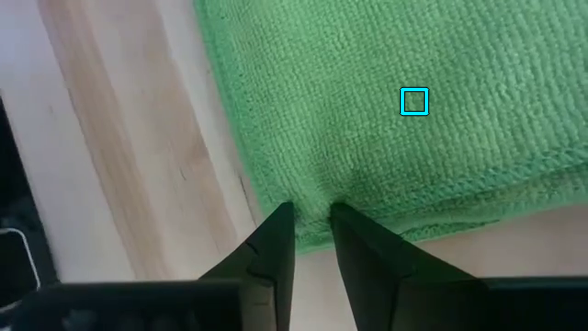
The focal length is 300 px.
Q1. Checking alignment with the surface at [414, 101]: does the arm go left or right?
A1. Right.

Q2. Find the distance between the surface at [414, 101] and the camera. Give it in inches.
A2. 3.8 in.

